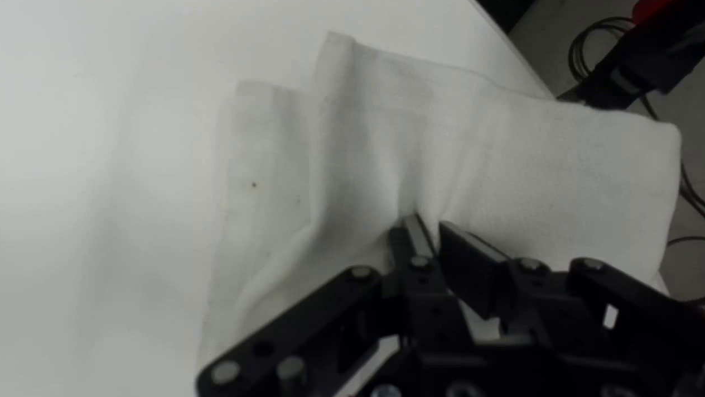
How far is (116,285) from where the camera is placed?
20.2 centimetres

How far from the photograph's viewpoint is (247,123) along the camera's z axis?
18.2 centimetres

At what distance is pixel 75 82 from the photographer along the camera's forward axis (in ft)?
0.636

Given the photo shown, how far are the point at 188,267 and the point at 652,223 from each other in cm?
20.3

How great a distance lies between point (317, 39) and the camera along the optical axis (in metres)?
0.178

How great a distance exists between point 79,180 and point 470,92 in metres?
0.186

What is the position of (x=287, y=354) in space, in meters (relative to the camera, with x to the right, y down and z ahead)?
(-0.014, 0.034, 0.089)

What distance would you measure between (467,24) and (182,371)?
8.11 inches

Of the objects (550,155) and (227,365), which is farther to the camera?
(550,155)

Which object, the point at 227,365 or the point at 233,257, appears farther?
the point at 233,257

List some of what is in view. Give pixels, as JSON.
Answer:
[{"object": "grey floor", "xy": [546, 48]}]

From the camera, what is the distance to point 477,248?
0.137 m

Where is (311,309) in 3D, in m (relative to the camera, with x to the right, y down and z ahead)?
(-0.010, 0.028, 0.104)

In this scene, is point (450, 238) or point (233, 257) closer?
point (450, 238)

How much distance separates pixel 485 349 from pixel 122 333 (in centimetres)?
18.4

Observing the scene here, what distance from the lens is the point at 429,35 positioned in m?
0.171

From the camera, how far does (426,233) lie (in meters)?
0.152

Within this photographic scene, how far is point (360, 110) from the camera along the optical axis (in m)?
0.164
